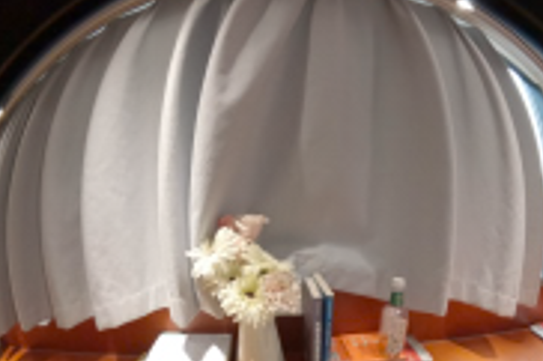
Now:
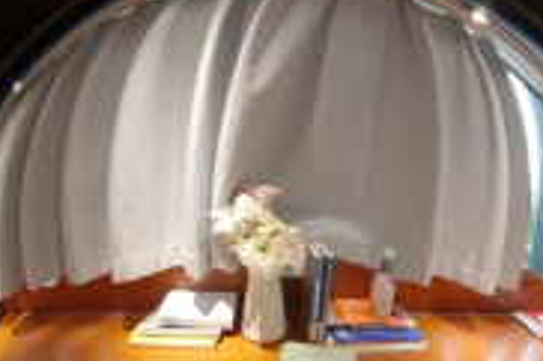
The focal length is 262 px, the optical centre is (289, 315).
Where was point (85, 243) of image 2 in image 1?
[68, 285]
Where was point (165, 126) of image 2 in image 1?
[138, 154]
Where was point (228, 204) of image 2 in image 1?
[207, 240]
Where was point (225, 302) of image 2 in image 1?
[218, 347]
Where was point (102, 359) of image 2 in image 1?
out of view
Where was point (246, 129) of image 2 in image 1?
[221, 151]
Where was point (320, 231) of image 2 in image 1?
[319, 261]
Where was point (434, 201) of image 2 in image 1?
[446, 217]
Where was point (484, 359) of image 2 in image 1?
out of view
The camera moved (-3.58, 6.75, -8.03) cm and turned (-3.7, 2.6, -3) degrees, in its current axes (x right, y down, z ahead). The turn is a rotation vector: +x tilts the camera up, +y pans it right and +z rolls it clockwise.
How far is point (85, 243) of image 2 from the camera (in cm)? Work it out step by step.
Match in image 1: (68, 285)
Lens distortion: too large to triangulate
Depth by eye ≈ 59.4 cm
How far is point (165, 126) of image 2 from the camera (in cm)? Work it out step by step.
Match in image 1: (138, 154)
Lens distortion: too large to triangulate
Depth by eye ≈ 51.6 cm
